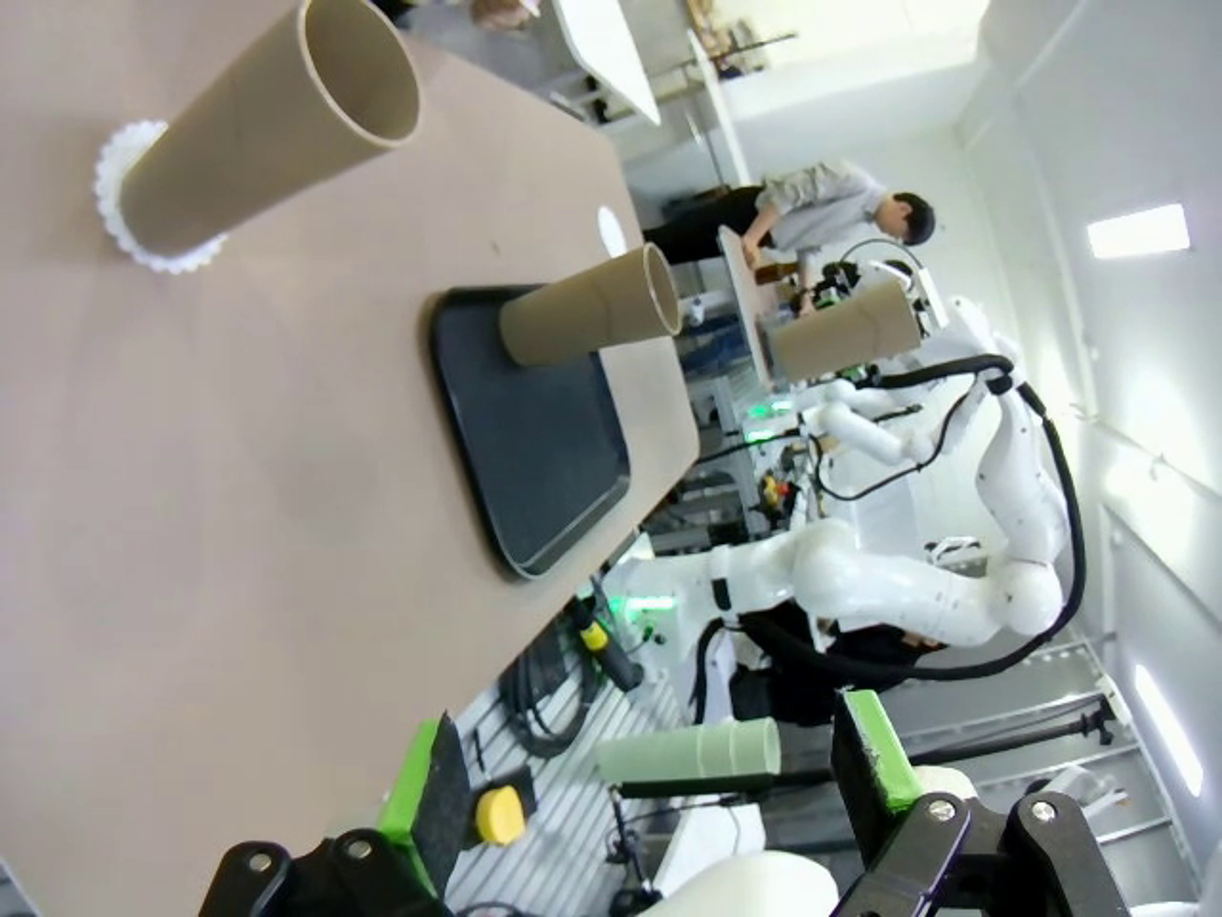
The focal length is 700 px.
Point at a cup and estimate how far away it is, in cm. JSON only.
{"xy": [621, 300], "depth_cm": 59.4}
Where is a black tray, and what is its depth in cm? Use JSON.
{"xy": [537, 430], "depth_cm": 68.5}
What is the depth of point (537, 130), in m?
0.852
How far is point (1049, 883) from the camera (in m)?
0.068
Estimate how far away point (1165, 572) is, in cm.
271.9
